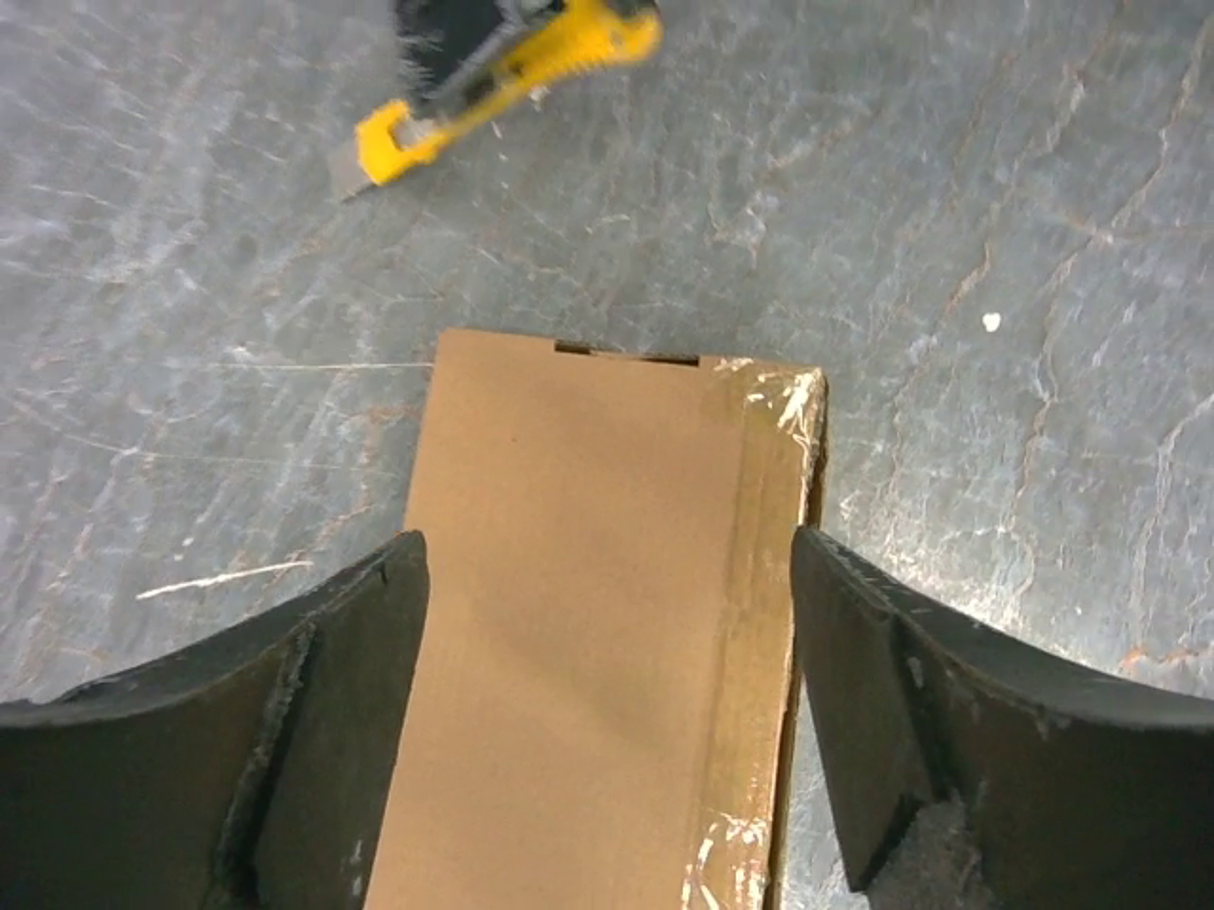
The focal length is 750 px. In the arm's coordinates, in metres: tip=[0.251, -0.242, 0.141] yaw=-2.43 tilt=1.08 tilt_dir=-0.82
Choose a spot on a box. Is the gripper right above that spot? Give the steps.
Box: pixel (588, 626)
Going straight down, the gripper lands at: (633, 576)
Error right in the image ≈ -0.014 m
Error up in the image ≈ -0.015 m
Image right, in the arm's axes = (cos(yaw), sin(yaw)) = (cos(-2.43), sin(-2.43)) = (-0.757, -0.653)
Image up, in the arm's axes = (-sin(yaw), cos(yaw)) = (0.653, -0.757)
Move = error right × image right + error up × image up = -0.014 × (-0.757, -0.653) + (-0.015) × (0.653, -0.757) = (0.001, 0.020) m
Goal = tip + move = (0.251, -0.242) + (0.001, 0.020) = (0.252, -0.222) m
Distance to move = √(0.001² + 0.020²) = 0.02002 m
Lined up (within 0.02 m)? 0.02002 ≥ 0.02, so no
